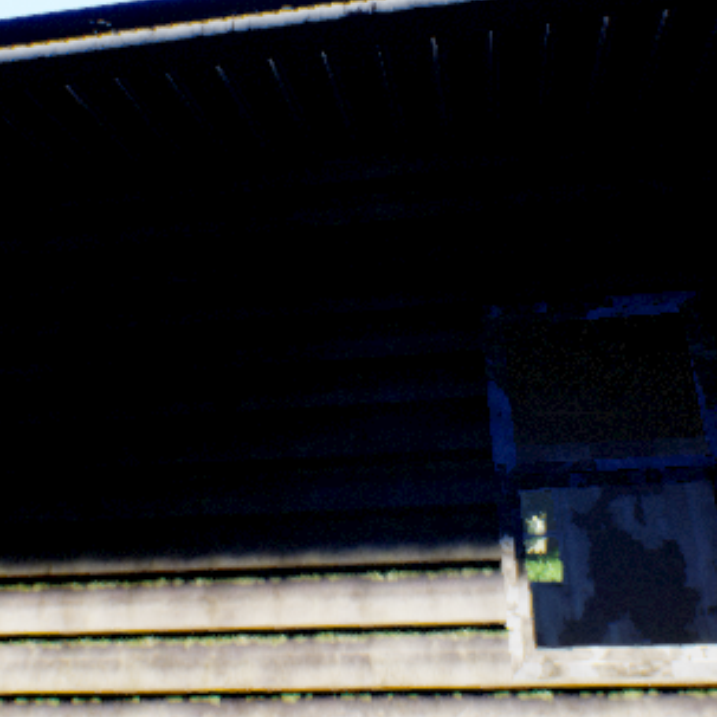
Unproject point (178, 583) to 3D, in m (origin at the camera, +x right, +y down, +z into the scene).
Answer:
(-0.81, 0.99, 3.60)

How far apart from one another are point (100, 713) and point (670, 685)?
2.40 meters

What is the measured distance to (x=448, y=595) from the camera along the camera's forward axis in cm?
338

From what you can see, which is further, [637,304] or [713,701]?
[637,304]

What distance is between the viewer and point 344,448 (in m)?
3.61

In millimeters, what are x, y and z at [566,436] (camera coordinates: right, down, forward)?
(3382, 1192, 12358)

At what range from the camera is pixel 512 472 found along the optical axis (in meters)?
3.44

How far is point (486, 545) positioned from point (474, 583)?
163mm

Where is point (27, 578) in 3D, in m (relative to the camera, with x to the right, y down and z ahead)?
(-1.54, 1.00, 3.73)

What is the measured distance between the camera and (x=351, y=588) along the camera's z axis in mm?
3459

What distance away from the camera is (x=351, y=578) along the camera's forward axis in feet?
11.4

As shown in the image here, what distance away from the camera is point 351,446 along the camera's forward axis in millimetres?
3605

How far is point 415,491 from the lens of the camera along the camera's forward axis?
3.50m

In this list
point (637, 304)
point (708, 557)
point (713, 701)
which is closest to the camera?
point (713, 701)

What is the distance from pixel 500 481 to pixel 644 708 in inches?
39.9

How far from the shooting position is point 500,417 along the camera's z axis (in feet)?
11.5

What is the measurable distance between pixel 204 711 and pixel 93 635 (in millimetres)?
618

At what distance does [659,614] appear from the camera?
12318mm

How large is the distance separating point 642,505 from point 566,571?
5.42ft

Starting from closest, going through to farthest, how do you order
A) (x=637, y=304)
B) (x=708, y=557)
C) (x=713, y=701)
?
(x=713, y=701) < (x=637, y=304) < (x=708, y=557)

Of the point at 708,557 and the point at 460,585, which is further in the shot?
the point at 708,557

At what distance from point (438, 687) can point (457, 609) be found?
1.01 feet

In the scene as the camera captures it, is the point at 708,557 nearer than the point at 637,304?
No
